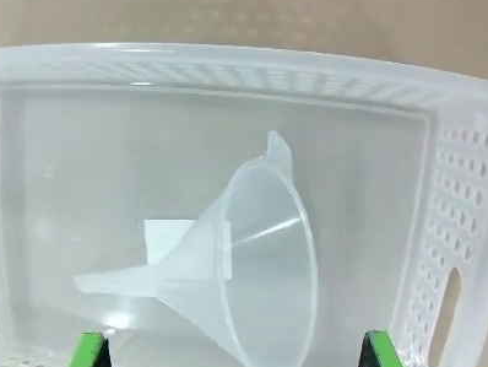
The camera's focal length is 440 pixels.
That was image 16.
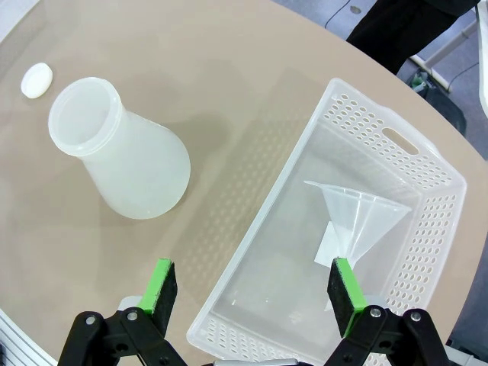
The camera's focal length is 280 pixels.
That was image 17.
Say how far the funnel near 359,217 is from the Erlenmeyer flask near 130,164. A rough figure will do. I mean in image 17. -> 261 mm.
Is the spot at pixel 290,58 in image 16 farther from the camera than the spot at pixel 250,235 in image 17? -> Nope.
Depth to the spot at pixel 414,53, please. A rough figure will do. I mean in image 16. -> 218 mm.
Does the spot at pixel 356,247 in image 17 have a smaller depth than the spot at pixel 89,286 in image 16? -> Nope.
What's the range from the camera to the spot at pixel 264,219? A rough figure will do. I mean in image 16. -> 243 mm.
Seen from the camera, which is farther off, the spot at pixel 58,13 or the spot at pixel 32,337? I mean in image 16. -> The spot at pixel 32,337.
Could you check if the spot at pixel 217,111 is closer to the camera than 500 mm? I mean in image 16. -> Yep.
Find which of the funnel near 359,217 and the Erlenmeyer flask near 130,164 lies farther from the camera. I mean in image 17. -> The funnel.
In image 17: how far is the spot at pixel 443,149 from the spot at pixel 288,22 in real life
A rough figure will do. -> 302 mm.
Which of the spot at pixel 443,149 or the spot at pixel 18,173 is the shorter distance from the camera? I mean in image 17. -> The spot at pixel 18,173.
